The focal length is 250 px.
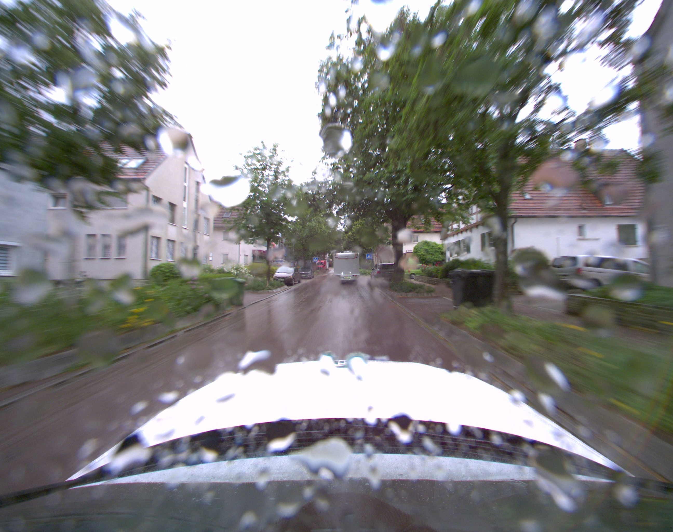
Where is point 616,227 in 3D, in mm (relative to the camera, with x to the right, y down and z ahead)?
(17087, -2251, 15639)

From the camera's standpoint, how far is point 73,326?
4.46m

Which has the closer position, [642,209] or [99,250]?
[642,209]

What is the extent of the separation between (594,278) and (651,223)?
462cm

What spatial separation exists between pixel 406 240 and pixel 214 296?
1190 inches

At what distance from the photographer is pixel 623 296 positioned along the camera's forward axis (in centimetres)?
612

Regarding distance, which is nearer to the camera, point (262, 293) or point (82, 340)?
point (82, 340)

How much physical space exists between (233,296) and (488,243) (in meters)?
17.2

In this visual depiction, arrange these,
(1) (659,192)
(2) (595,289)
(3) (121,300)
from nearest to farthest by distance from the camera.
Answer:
(3) (121,300)
(2) (595,289)
(1) (659,192)

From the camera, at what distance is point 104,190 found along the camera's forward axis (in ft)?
17.8

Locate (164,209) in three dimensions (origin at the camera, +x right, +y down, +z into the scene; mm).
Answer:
(-12733, -3881, 18126)

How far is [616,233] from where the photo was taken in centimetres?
1561

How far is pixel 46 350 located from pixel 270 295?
974 centimetres

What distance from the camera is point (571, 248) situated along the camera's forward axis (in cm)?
1565

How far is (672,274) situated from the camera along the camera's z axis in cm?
770

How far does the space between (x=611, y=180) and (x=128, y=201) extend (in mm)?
12584

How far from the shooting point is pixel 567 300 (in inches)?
291

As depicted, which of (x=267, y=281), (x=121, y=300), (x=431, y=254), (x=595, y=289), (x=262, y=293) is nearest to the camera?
(x=121, y=300)

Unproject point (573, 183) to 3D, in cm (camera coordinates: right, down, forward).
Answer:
(681, -235, 738)

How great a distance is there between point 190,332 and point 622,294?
10.7 meters

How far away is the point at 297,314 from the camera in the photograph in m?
8.12

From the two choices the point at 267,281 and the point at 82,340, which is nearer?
the point at 82,340

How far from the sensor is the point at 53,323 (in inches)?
163
